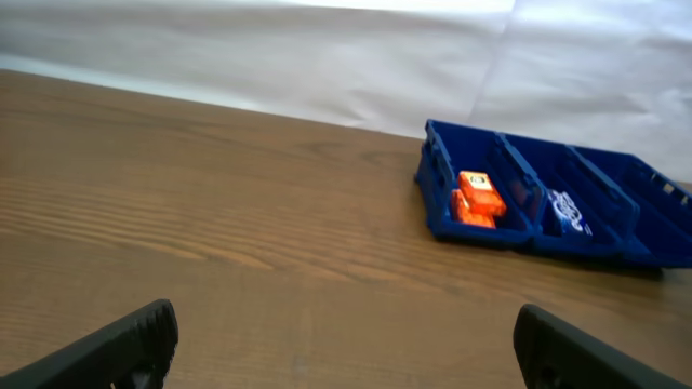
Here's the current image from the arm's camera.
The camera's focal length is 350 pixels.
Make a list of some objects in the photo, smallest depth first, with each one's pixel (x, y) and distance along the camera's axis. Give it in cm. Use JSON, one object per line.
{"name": "blue plastic bin", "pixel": [636, 215], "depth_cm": 35.3}
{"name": "blue snack packet", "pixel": [570, 223], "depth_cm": 37.4}
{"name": "orange snack packet", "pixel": [462, 212], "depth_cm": 38.8}
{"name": "orange snack packet", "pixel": [478, 190], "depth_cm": 39.3}

